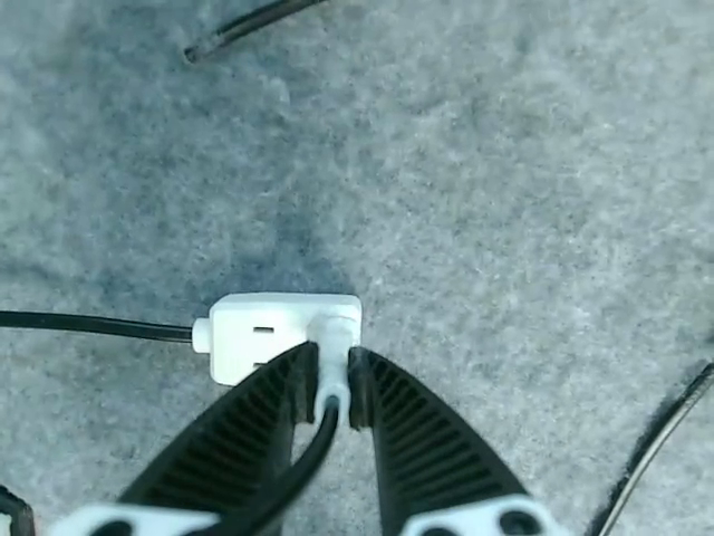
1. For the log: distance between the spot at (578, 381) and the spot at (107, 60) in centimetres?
19.6 centimetres.
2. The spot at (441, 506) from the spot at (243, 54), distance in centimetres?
14.8 centimetres.
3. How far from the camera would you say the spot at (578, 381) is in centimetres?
18.1 centimetres.
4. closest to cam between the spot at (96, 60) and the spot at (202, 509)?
The spot at (202, 509).
